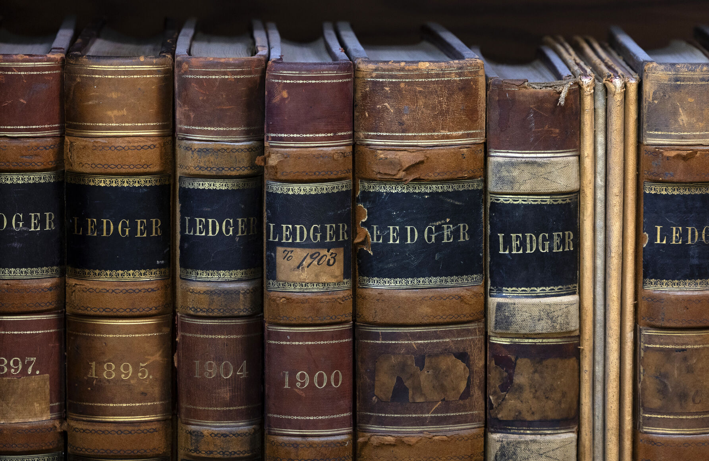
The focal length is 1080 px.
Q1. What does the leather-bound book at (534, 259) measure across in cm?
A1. 5.9 cm.

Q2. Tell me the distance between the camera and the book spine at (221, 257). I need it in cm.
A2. 71.8 cm.

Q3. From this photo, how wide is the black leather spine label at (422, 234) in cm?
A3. 8.3 cm.

